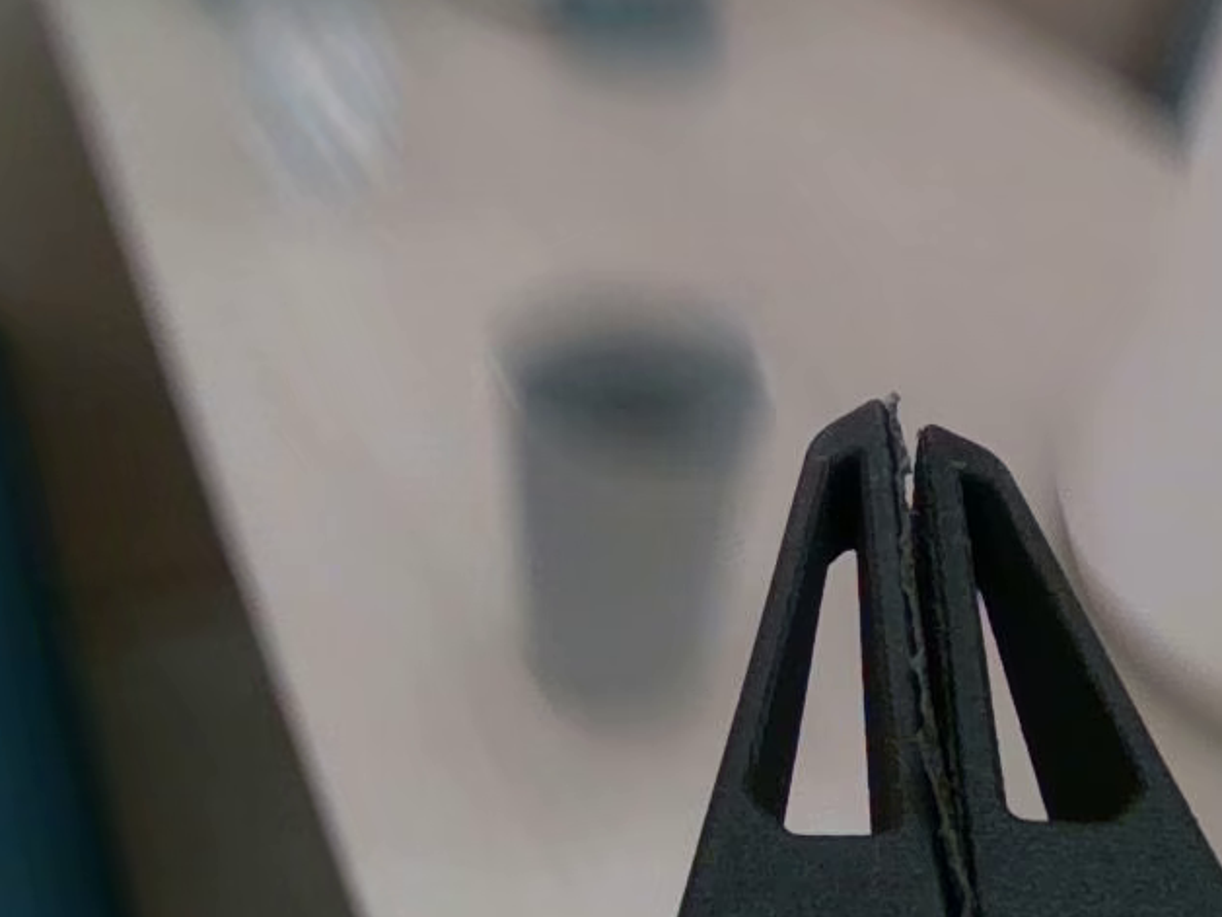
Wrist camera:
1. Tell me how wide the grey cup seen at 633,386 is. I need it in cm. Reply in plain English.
Side to side, the width of the grey cup seen at 633,386 is about 6.0 cm.
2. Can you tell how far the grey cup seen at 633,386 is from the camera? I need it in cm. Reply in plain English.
In camera coordinates, the grey cup seen at 633,386 has a depth of 39.2 cm.
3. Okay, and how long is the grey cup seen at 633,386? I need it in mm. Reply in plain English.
Lengthwise, the grey cup seen at 633,386 comes in at around 125 mm.
